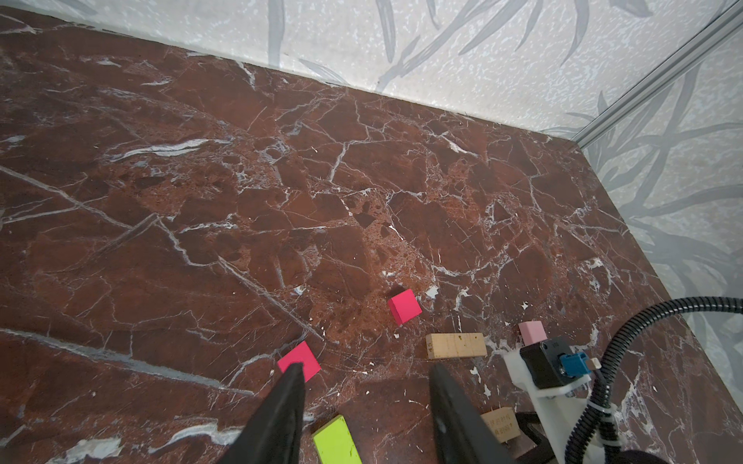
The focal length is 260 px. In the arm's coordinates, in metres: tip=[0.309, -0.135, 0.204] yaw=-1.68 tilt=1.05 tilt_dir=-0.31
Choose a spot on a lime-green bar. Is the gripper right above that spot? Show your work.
Lime-green bar: pixel (336, 442)
Where the gripper would land: (299, 395)
Offset right in the image ≈ 0.034 m
Offset up in the image ≈ -0.034 m
Image right, in the arm's axes = (cos(yaw), sin(yaw)) = (cos(-1.68), sin(-1.68)) = (-0.109, -0.994)
Image up, in the arm's axes = (-sin(yaw), cos(yaw)) = (0.994, -0.109)
Move = offset right × image right + offset up × image up = 0.034 × (-0.109, -0.994) + (-0.034) × (0.994, -0.109) = (-0.038, -0.030) m
New position = tip + move = (0.309, -0.135) + (-0.038, -0.030) = (0.271, -0.165) m
Distance to move = √((-0.038)² + (-0.030)²) = 0.048 m
Lined up (within 0.02 m)? 0.048 ≥ 0.02, so no
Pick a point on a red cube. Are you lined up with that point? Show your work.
Red cube: pixel (305, 355)
Where the gripper would land: (299, 395)
Offset right in the image ≈ 0.000 m
Offset up in the image ≈ 0.031 m
Image right, in the arm's axes = (cos(yaw), sin(yaw)) = (cos(-1.68), sin(-1.68)) = (-0.109, -0.994)
Image up, in the arm's axes = (-sin(yaw), cos(yaw)) = (0.994, -0.109)
Move = offset right × image right + offset up × image up = 0.000 × (-0.109, -0.994) + 0.031 × (0.994, -0.109) = (0.031, -0.003) m
New position = tip + move = (0.309, -0.135) + (0.031, -0.003) = (0.340, -0.138) m
Distance to move = √(0.031² + (-0.003)²) = 0.031 m
Lined up (within 0.02 m)? 0.031 ≥ 0.02, so no
